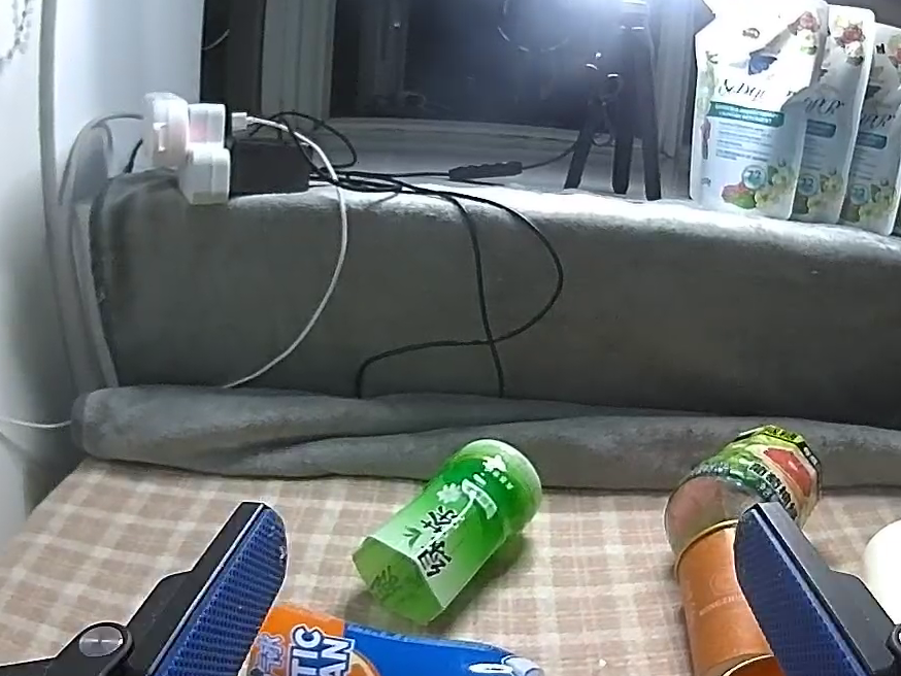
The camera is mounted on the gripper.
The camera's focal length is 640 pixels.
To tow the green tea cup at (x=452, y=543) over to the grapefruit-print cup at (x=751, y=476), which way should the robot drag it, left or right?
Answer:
right
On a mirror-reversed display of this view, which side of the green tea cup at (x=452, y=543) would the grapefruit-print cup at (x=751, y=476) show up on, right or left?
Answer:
left
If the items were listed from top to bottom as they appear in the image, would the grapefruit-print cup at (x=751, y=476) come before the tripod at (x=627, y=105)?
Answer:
no
